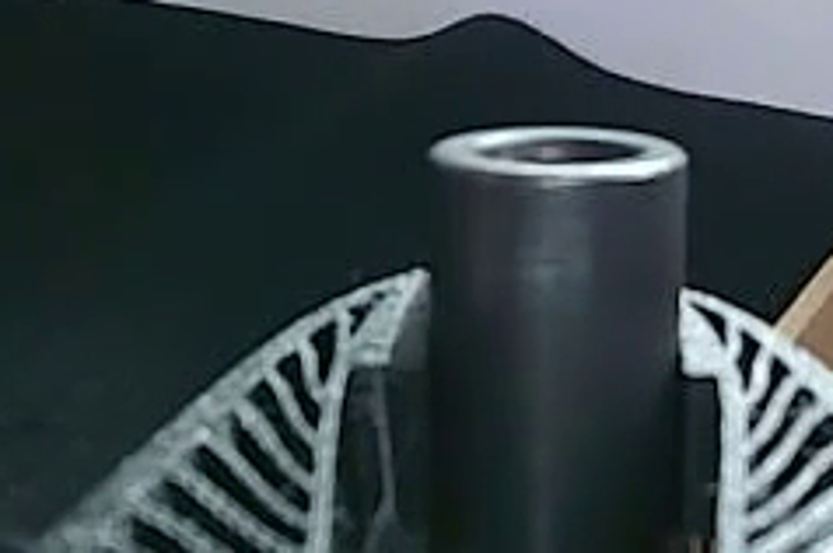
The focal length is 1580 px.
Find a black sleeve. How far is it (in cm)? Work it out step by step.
Location: (558, 425)
Opposite edges: (428, 395), (712, 395)
Span in the image = 712 - 428 = 284 px
Actual span ≈ 2.2 cm
Distance = focal length · actual span / span in the image = 1580 · 2.2 / 284 = 12.2 cm
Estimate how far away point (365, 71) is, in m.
0.55
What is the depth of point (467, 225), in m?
0.12
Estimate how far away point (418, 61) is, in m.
0.55
